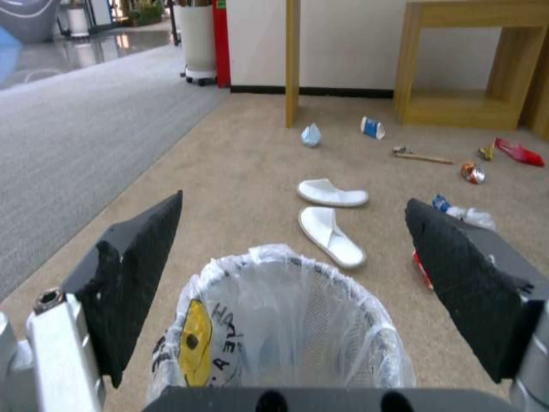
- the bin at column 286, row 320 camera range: 0.388 meters
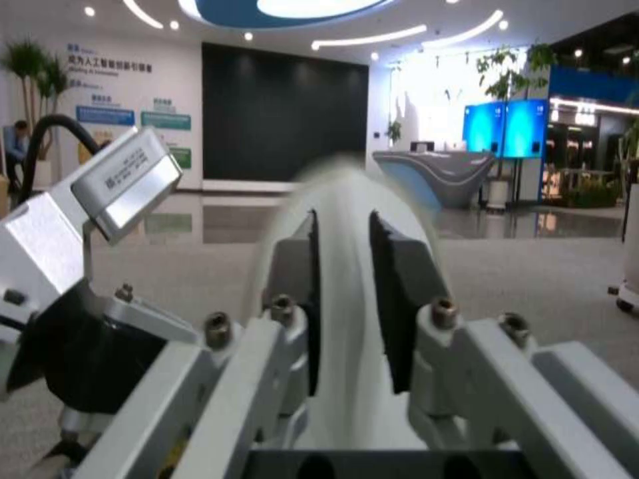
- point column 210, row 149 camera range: 5.327 meters
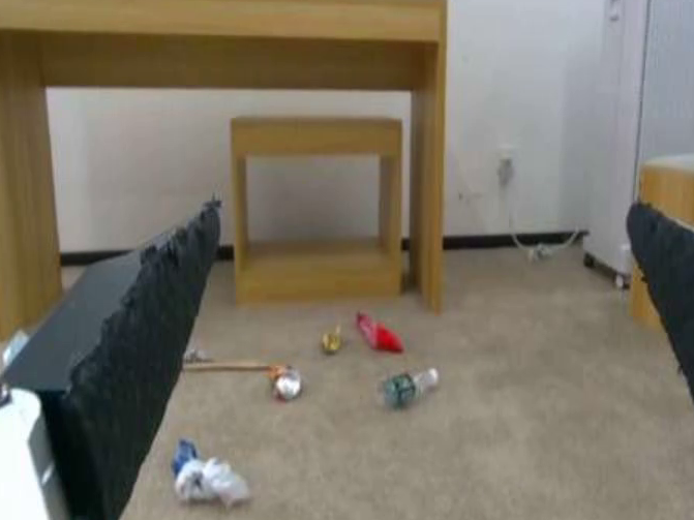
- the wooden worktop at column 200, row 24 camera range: 1.450 meters
